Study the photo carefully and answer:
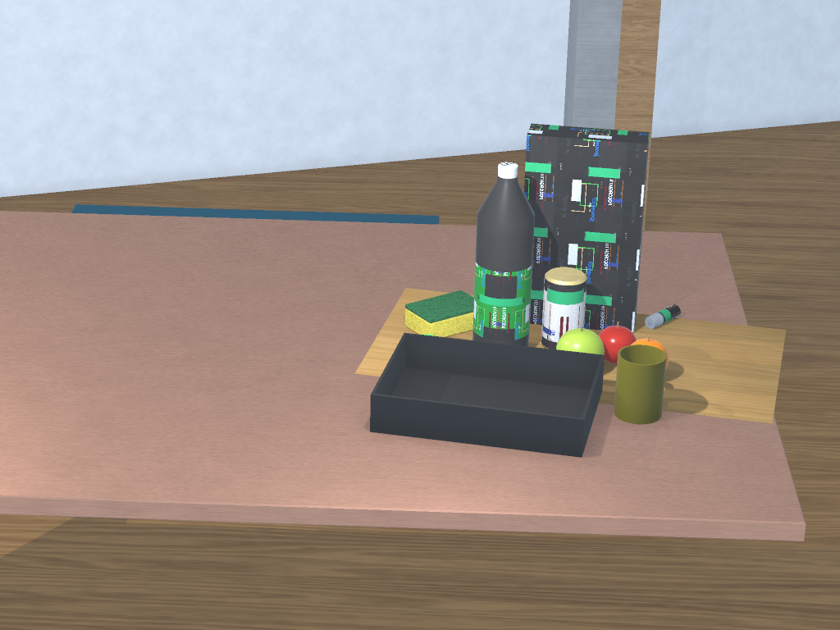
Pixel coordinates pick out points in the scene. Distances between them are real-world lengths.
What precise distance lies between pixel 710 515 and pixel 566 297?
53.4 cm

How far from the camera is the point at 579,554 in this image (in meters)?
4.140

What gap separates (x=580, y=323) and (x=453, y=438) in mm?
375

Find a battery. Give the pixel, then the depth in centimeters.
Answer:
(662,317), 323.4 centimeters

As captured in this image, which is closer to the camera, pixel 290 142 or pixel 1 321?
pixel 1 321

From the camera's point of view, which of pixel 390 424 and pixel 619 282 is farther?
pixel 619 282

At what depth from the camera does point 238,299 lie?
10.844 ft

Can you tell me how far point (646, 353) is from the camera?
2.948 m

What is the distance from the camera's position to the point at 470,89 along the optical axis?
6.283 m

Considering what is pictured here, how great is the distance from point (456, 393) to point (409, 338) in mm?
121

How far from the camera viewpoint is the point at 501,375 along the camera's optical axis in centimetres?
304.2

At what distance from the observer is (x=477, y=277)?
3.070m

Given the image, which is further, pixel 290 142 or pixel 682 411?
pixel 290 142

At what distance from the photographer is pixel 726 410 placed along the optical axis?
2.970 meters

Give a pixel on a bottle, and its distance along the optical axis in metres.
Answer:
(504,262), 3.028 metres

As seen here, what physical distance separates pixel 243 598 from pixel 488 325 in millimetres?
1134

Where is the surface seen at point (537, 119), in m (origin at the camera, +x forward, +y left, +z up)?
(6.399, -0.377, 0.626)

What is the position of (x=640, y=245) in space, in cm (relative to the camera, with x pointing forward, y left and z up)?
(316.8, -34.9, 11.0)

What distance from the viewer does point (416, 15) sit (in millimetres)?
6124
